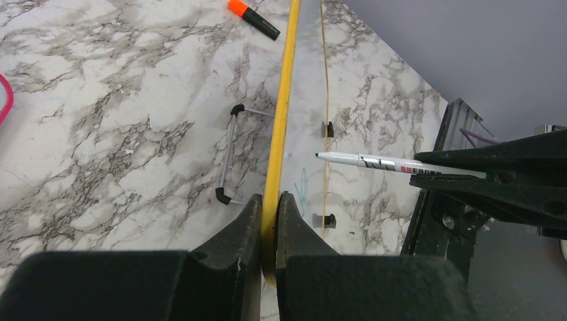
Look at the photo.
If I drew a straight line from the surface at 418,130 to the surface at 509,175, how long would it be, in centimeters? Roughly is fine. Approx. 48 centimetres.
Could you figure out which of the surface at 210,235 and the surface at 418,130 is farther away? The surface at 418,130.
Which is at less depth: the surface at 509,175 or the surface at 468,229? The surface at 509,175.
distance from camera to the surface at 523,52, in centimeters? Roughly is fine. Approx. 64 centimetres.
Need depth of the surface at 263,143 from the camera. Answer in centimeters. Roughly is fine. Approx. 44 centimetres.
Work out how far the surface at 344,193 is from the surface at 468,229. Answer in centimeters. Roughly is fine. Approx. 28 centimetres.
what depth is the surface at 344,193 at
Answer in centimeters. Roughly is fine. Approx. 47 centimetres.
